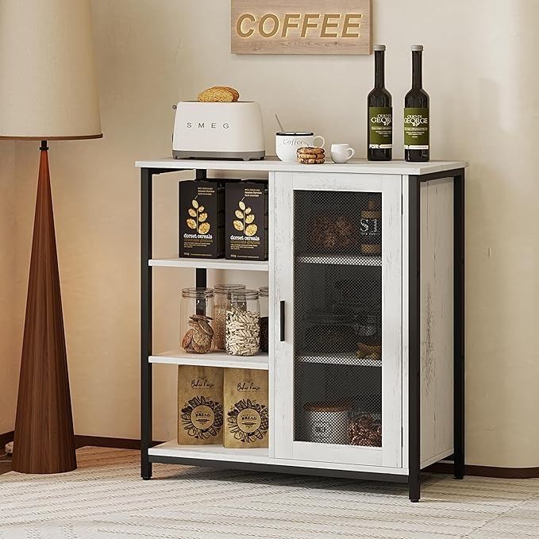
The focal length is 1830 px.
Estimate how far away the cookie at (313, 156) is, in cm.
545.3
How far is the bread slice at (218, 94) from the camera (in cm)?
572.2
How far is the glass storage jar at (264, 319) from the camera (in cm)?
572.2
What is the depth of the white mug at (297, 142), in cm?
557.0
